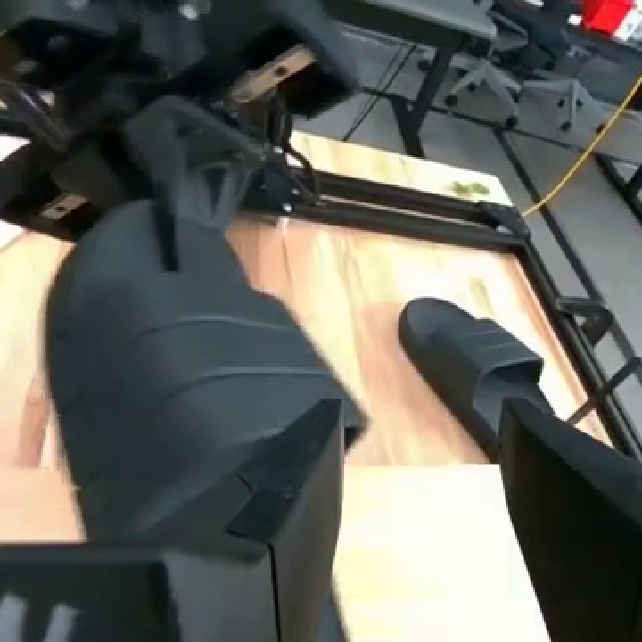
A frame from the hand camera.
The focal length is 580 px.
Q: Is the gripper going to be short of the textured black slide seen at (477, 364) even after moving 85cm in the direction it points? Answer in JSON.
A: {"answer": false}
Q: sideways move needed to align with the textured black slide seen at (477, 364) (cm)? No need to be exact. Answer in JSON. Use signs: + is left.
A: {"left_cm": -8}
